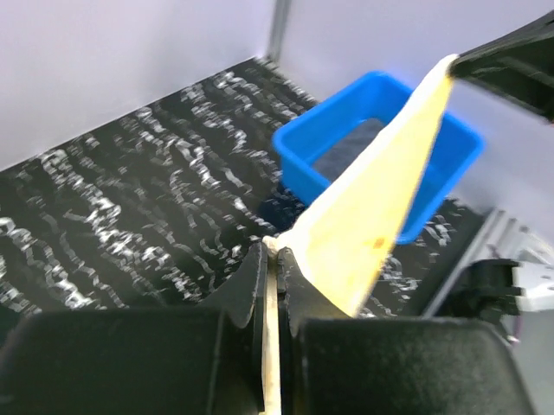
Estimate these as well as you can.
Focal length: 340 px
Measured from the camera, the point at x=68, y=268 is 22 inches away.
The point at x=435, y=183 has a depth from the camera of 31 inches.
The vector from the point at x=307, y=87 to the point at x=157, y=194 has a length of 20 inches.
